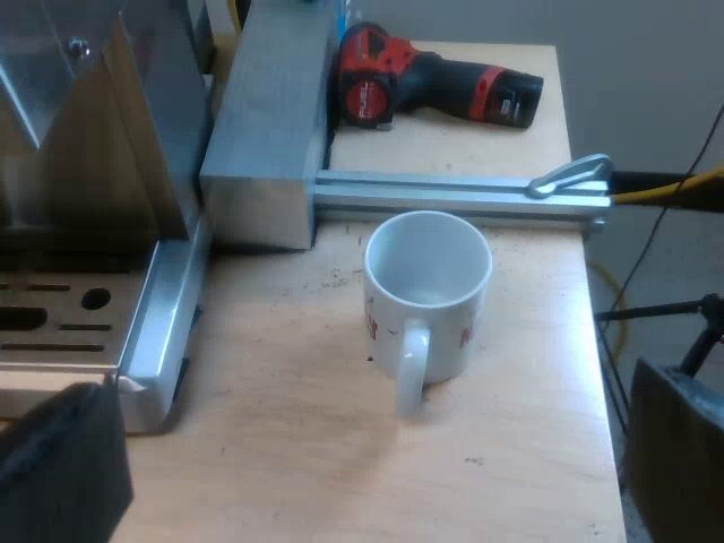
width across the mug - 7.4 centimeters.
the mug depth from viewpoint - 51.5 centimeters.
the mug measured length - 12.0 centimeters.
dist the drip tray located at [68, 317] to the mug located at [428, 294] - 24.8 centimeters.
